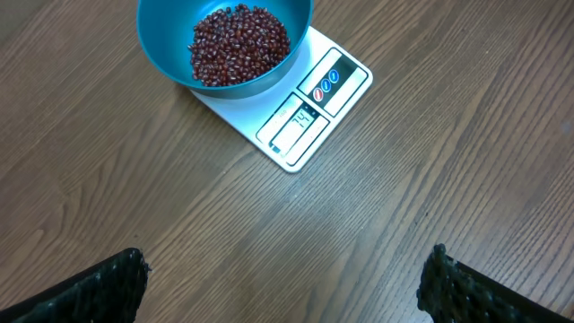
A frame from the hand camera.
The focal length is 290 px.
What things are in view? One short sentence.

There is a blue bowl, dark red beans, a digital scale, a wooden table and two black gripper fingers.

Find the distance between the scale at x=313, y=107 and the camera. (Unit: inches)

13.0 inches

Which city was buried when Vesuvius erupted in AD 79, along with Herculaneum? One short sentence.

Pompeii was buried along with Herculaneum.

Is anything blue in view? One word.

Yes

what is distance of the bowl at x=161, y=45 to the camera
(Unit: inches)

11.6 inches

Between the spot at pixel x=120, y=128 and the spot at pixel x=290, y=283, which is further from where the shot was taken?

The spot at pixel x=120, y=128

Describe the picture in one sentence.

A blue bowl of small dark red beans sits on a white digital scale on a brown wooden table, with black gripper fingers at the lower edges.

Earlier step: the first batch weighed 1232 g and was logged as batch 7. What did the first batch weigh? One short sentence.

The first batch weighed 1232 g.

